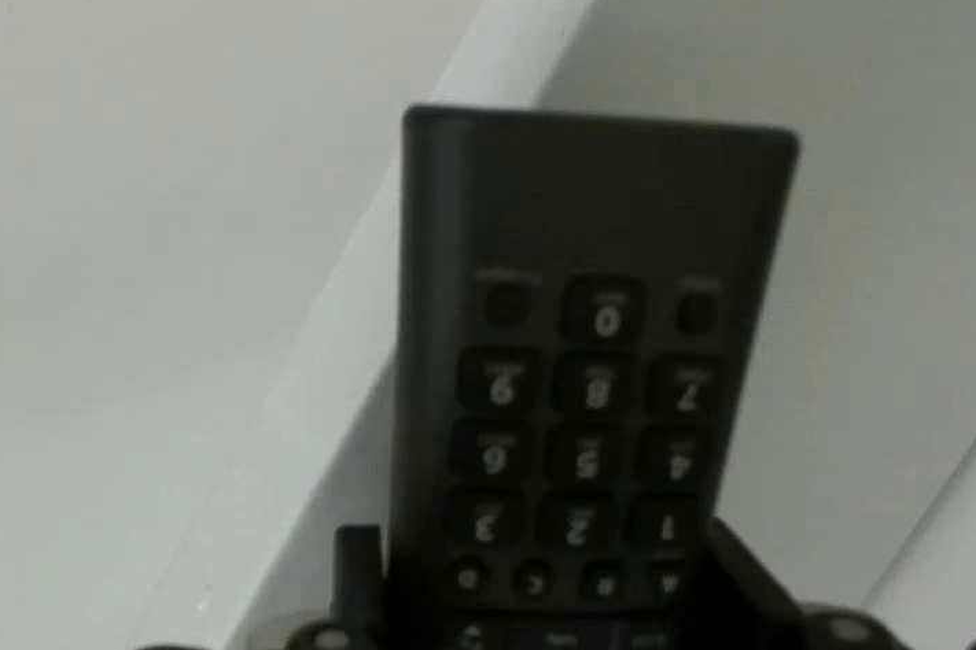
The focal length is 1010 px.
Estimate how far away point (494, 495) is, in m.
0.132
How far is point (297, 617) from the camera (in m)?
0.166
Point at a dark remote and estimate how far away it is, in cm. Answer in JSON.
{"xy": [592, 220], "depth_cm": 12.2}
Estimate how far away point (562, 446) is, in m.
0.131
